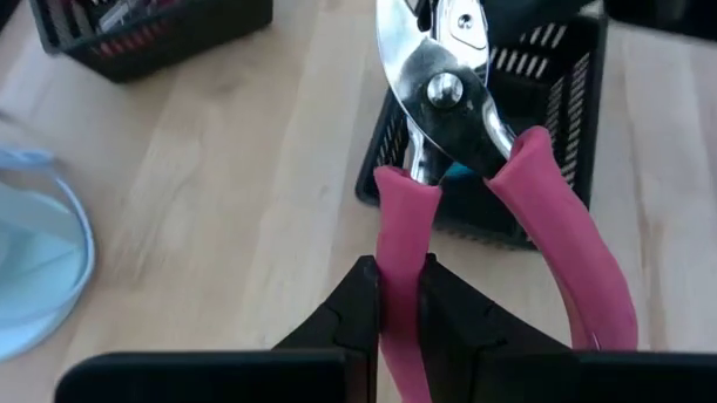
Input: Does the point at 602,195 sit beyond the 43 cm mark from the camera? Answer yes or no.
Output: No
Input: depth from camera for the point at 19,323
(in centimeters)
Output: Around 21.4 cm
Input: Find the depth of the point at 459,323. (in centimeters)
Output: Around 6.7 cm
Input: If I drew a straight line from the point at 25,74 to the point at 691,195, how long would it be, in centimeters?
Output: Around 49.2 cm
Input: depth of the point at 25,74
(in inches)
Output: Around 11.7 in
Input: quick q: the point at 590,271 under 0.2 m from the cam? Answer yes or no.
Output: Yes
